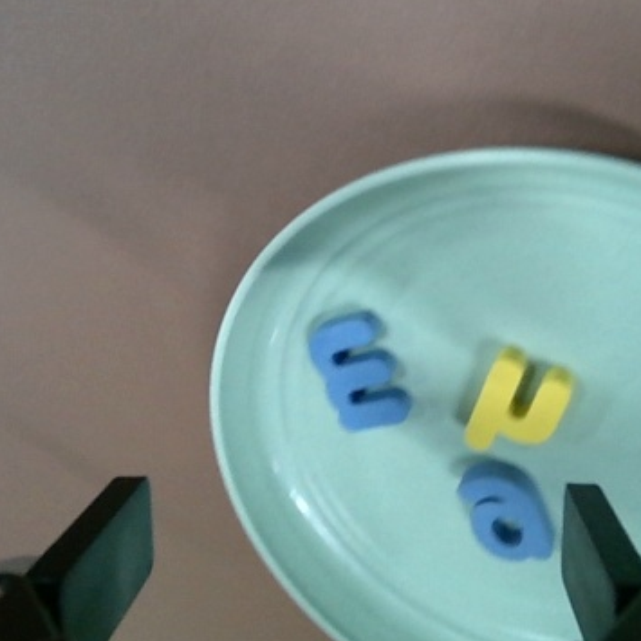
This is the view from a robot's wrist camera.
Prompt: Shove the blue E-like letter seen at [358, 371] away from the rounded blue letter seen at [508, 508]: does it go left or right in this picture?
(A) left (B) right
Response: A

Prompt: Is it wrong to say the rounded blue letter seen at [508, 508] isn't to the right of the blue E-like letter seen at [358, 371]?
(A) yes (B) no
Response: A

